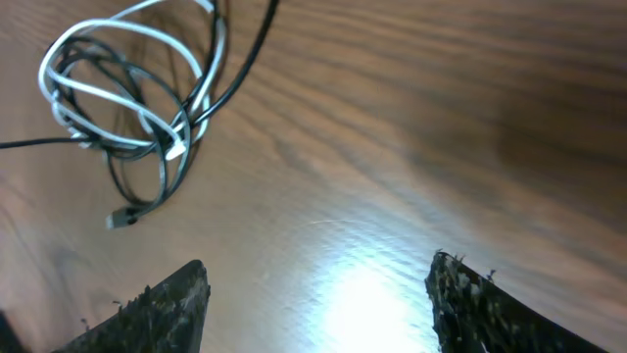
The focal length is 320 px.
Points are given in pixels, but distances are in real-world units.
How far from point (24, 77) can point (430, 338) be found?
530 mm

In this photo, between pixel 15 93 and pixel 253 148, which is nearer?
pixel 253 148

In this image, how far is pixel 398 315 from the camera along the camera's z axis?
6.31 inches

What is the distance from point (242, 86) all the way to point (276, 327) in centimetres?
15.7

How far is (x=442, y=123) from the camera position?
0.483 ft

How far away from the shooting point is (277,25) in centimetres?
19.4

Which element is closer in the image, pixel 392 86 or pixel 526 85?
pixel 526 85

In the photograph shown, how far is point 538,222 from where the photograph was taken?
5.08 inches

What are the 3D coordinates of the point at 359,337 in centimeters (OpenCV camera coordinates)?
(2.6, 8.8, 17.2)

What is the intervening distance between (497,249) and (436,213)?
0.095 ft

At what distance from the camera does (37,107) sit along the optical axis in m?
0.381

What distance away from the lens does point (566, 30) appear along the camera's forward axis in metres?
0.123

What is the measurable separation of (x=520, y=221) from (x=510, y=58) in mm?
69

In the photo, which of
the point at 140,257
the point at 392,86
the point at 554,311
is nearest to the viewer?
the point at 554,311

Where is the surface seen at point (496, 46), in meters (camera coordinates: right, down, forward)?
(0.080, -0.055, 0.135)

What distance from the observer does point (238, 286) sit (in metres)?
0.217

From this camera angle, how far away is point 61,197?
35.4 cm

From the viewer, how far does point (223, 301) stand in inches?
8.84

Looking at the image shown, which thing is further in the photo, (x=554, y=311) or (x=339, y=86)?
(x=339, y=86)

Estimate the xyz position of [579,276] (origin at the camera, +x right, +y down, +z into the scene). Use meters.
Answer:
(0.105, 0.039, 0.123)

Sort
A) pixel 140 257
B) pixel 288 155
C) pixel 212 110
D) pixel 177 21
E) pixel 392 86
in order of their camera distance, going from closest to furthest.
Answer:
pixel 392 86 < pixel 288 155 < pixel 212 110 < pixel 177 21 < pixel 140 257

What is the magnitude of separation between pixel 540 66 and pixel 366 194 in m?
0.093

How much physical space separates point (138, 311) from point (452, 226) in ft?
0.424
